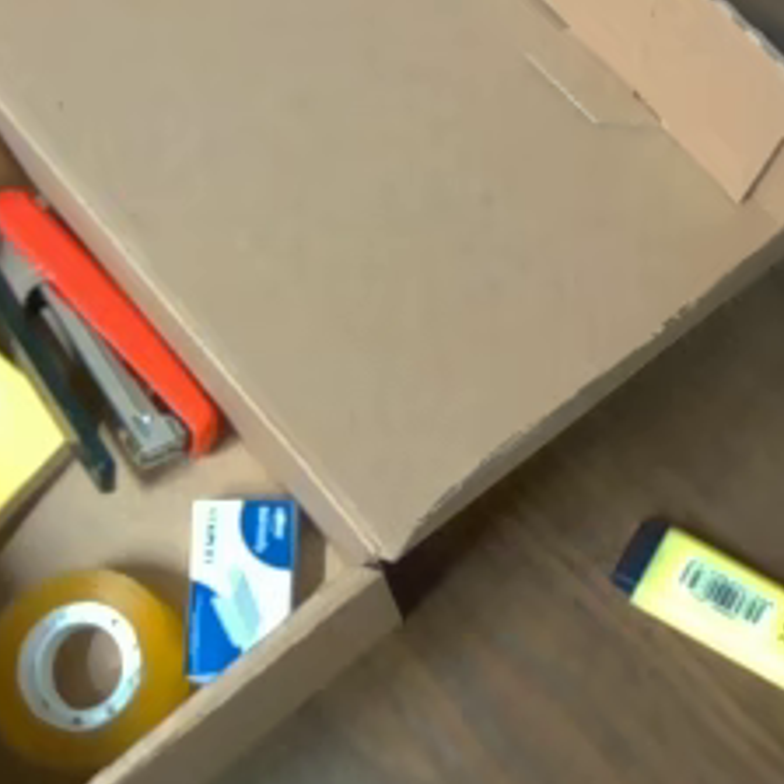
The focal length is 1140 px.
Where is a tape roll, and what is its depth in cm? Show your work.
Location: (85, 603)
Edge pixels: (7, 742), (153, 595)
Size in the image = sqrt((153 - 7)**2 + (742 - 595)**2) = 207 px
Physical size ~ 5.6 cm
Distance from the camera = focal length * physical size / size in the image = 1140 * 5.6 / 207 = 30.8 cm
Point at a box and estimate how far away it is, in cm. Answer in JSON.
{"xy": [428, 148], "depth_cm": 27.9}
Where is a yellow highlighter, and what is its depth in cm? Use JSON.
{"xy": [684, 582], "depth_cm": 32.8}
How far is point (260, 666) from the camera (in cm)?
24.0
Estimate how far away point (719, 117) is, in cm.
27.2
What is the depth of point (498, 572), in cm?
34.4
